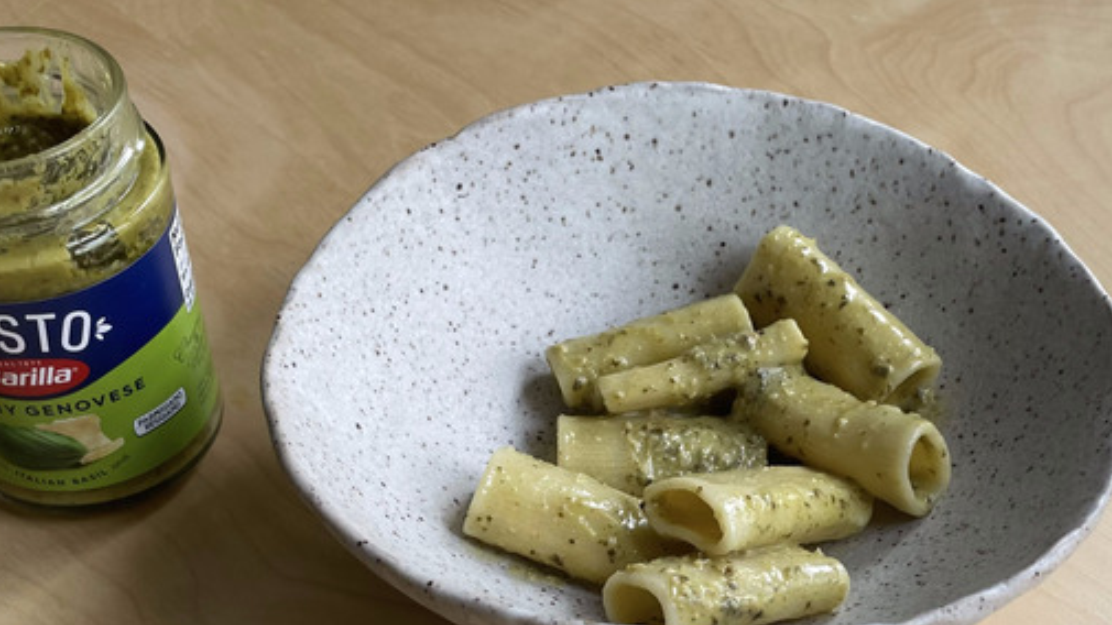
Which sits closer to the camera, the pesto jar at (40, 262) or the speckled white bowl at (655, 243), in this frame?
=> The pesto jar
